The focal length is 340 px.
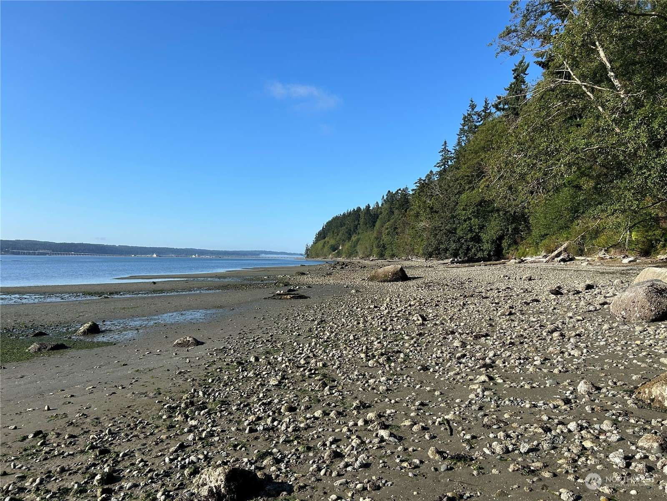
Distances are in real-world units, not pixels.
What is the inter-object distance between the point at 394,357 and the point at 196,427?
515 cm

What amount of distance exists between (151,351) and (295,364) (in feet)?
20.4

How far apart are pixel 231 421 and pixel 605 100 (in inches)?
767

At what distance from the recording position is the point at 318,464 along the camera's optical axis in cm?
466

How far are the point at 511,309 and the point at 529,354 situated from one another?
585cm

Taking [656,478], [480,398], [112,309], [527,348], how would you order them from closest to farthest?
[656,478] → [480,398] → [527,348] → [112,309]

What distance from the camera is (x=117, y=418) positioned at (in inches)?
275

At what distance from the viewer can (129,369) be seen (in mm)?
10305

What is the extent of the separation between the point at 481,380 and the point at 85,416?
8.27 m

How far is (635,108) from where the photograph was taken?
14078 millimetres

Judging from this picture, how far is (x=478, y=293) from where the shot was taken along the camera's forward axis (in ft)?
64.0

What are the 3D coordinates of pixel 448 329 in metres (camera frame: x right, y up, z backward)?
(3.90, -2.67, -11.47)

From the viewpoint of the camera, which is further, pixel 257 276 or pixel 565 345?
pixel 257 276

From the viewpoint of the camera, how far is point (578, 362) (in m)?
7.25

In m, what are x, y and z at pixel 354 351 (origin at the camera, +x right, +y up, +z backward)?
(0.64, -3.04, -10.18)

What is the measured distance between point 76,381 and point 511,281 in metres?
23.4

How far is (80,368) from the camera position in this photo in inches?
427

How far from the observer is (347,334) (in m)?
12.6

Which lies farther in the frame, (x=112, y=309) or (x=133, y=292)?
(x=133, y=292)

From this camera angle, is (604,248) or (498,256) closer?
(604,248)

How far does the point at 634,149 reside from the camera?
1305cm

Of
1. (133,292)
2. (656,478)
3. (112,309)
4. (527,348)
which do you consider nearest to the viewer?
(656,478)

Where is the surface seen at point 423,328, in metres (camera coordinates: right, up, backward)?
(3.25, -2.80, -12.23)
